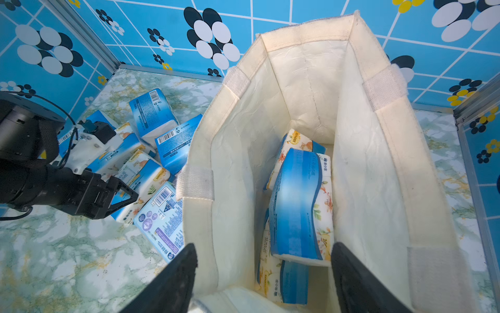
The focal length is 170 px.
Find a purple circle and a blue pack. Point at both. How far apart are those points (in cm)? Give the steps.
Purple circle: pixel (148, 223), depth ≈ 35.3 cm
Blue pack: pixel (155, 119), depth ≈ 46.8 cm
Gap across the image ≈ 22.5 cm
Depth gap = 46.8 - 35.3 = 11.5 cm
Distance = √(gap across the image² + depth gap²) = √(22.5² + 11.5²) = 25.3 cm
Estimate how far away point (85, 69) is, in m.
0.632
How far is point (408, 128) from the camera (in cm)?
15.9
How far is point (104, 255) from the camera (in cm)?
38.7
